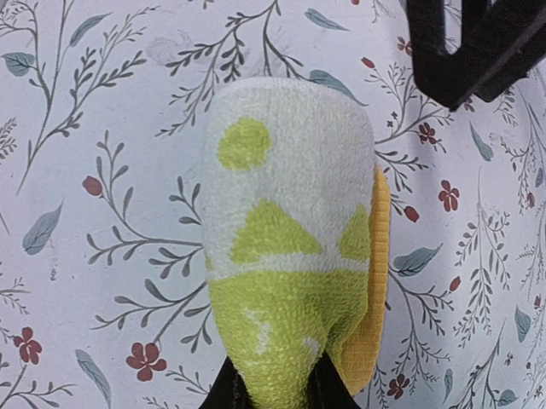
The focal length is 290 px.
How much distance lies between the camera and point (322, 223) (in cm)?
7.4

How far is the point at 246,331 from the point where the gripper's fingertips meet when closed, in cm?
3.7

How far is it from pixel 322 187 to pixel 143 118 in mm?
86

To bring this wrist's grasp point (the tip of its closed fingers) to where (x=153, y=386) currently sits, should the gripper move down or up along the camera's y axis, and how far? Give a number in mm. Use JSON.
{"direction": "down", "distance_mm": 27}

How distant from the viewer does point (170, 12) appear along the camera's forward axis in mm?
124

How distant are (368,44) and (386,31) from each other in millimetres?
22

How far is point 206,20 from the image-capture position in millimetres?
126

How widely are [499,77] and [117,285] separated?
0.560 feet

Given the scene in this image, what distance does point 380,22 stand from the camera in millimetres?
146

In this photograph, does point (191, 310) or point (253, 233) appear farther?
point (191, 310)

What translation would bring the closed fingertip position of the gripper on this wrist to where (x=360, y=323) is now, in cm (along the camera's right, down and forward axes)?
(3.2, -0.5, 1.0)

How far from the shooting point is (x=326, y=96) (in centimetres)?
8.6

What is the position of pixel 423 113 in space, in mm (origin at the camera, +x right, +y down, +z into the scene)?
(83, -49, 142)

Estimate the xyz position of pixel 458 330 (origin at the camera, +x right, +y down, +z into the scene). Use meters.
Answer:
(0.104, 0.072, 0.130)

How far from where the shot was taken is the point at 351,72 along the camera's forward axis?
0.14 m

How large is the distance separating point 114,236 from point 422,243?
14.2 centimetres

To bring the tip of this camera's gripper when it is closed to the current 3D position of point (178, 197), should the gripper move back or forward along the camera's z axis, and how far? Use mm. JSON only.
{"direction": "forward", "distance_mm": 21}

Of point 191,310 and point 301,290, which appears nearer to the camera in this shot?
point 301,290

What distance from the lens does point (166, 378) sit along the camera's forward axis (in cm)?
10.3

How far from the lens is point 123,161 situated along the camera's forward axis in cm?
11.1

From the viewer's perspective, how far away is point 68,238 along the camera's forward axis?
103 millimetres

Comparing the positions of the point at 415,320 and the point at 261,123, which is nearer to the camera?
the point at 261,123

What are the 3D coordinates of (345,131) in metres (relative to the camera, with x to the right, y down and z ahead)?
(0.022, -0.022, 0.085)

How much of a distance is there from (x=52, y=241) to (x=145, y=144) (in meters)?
0.06

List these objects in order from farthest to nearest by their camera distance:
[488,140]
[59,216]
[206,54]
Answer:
[488,140] → [206,54] → [59,216]

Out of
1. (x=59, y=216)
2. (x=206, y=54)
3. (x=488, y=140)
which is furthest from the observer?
(x=488, y=140)

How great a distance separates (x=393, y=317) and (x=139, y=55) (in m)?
0.18
